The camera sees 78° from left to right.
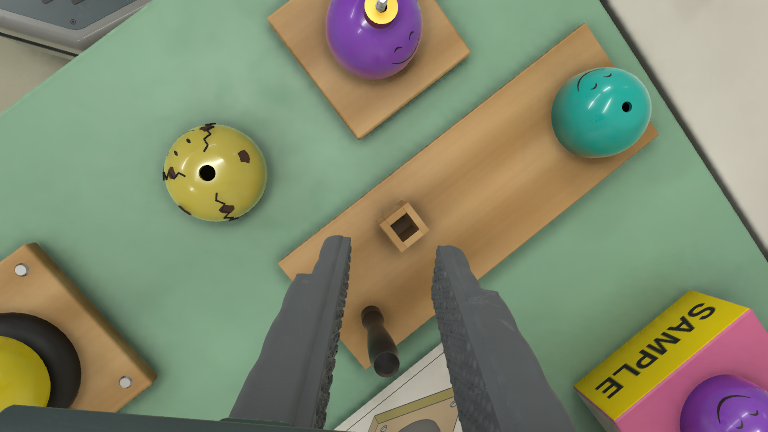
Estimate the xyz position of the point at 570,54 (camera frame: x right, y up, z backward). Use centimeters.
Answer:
(12.0, 10.4, -30.5)

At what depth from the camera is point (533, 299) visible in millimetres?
324

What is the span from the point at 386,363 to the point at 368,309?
0.252 feet

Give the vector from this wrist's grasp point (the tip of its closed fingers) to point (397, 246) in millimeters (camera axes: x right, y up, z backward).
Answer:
(4, 4, -67)

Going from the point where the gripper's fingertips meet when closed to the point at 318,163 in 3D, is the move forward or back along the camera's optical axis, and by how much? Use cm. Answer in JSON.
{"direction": "forward", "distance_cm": 9.3}

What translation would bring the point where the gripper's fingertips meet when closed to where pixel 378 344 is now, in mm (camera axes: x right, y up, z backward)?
(-6, -41, -26)

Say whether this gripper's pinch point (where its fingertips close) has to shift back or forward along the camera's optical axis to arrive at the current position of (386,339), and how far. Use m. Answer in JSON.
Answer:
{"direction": "forward", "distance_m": 0.031}

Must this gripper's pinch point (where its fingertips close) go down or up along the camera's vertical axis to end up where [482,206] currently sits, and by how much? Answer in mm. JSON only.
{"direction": "up", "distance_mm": 28}

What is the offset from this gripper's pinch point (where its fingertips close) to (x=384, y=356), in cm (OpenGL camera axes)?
(-0.3, -4.4, -1.5)

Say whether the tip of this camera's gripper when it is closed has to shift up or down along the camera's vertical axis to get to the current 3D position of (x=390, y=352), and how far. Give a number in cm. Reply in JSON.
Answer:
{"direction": "down", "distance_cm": 4.3}

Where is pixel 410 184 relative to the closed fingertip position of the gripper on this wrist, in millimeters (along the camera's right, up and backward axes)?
(13, 42, -92)

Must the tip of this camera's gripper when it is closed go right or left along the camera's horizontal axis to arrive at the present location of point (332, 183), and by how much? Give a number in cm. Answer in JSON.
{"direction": "left", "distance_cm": 3.6}

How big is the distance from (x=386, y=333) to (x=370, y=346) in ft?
0.047

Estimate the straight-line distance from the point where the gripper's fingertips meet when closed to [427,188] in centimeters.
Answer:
10.5

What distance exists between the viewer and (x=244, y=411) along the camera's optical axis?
91 millimetres

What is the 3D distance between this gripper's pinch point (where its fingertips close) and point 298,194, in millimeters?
115

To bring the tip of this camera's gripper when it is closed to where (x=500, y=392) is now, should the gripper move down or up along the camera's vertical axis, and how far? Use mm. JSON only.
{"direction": "down", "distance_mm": 18}

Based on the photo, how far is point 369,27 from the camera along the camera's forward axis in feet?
0.811

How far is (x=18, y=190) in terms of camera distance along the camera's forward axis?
28.0 cm
